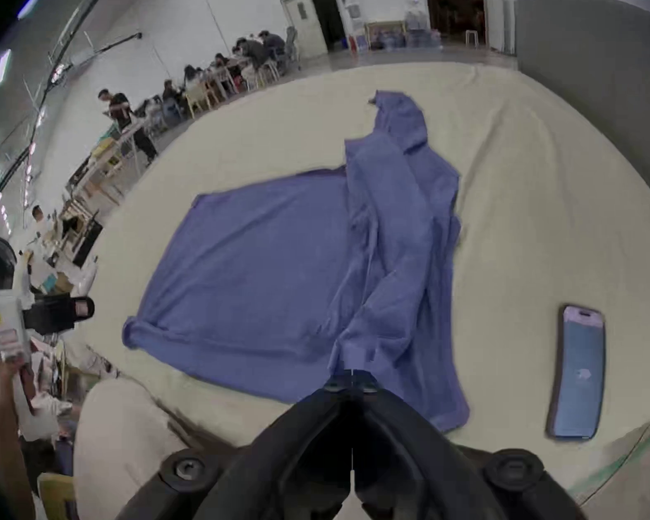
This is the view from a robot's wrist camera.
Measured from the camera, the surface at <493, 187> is 28.6 cm away.
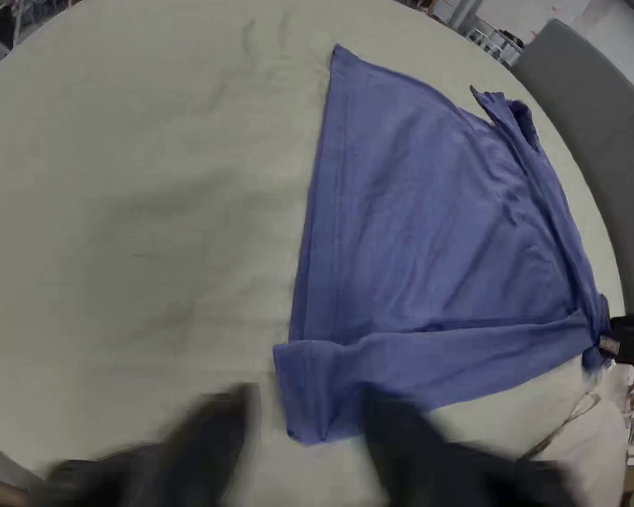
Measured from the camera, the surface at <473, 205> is 22.9 cm away.
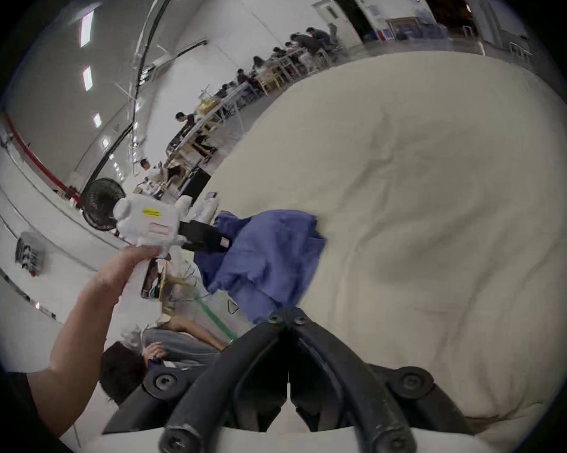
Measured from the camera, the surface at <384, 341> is 16.2 cm away.
